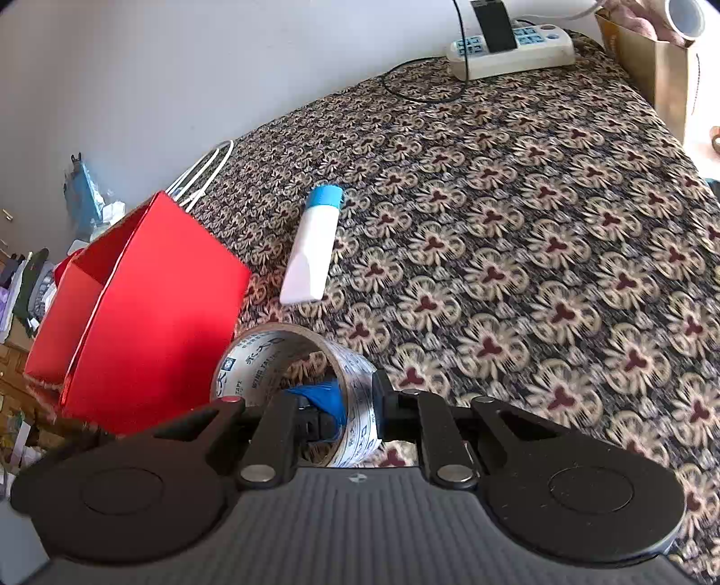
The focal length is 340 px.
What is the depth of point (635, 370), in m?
0.131
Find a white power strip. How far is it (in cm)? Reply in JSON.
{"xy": [515, 54], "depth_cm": 28.5}
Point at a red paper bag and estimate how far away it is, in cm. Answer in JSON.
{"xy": [135, 306], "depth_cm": 20.3}
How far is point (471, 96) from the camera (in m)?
0.323
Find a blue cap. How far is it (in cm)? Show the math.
Pixel: (325, 196)
Edge pixels: (308, 196), (342, 197)
Apparent size = √((342 − 308)² + (197 − 196)²) = 34 px
Real size ≈ 3.1 cm
Depth = focal length × real size / apparent size = 340 × 3.1 / 34 = 31.0 cm
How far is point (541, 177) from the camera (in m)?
0.223
